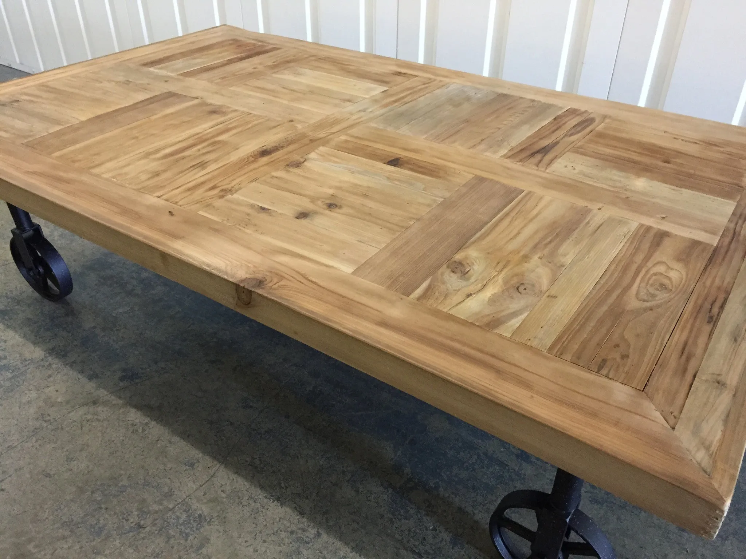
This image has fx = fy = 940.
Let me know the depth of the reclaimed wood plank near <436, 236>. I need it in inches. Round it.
45 inches
